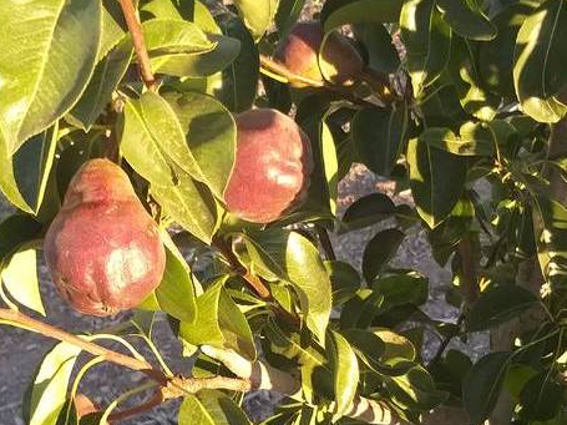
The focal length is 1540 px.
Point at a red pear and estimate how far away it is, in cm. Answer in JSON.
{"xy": [104, 243], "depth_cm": 82.2}
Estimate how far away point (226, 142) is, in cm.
80.4
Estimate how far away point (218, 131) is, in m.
0.810
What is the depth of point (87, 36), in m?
0.705
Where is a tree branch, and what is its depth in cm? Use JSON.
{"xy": [360, 408], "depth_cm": 110.5}
